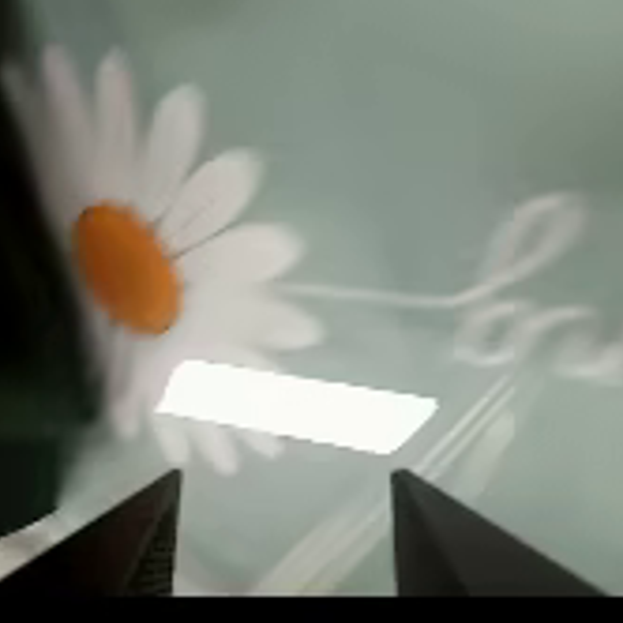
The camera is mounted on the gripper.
From the camera, how far is pixel column 538, row 335? Roughly is fine.
Answer:
Roughly 7 inches.
Of pixel column 298, row 317 and pixel column 568, row 275, which one is farther from the camera?
Answer:
Pixel column 298, row 317.
quick q: pixel column 564, row 272 farther from cam than pixel column 392, row 328? (yes/no)
Answer:
No.
